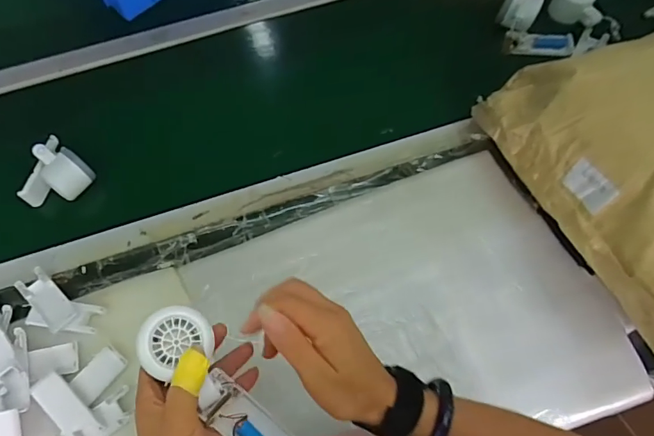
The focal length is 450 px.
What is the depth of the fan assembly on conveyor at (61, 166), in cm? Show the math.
Endpoints: (73, 151), (27, 203)
Physical size ≈ 10.0 cm
Size in pixels = sqrt((73 - 27)^2 + (203 - 151)^2) = 69 px
Depth = focal length * physical size / size in pixels = 450 * 10.0 / 69 = 65.2 cm
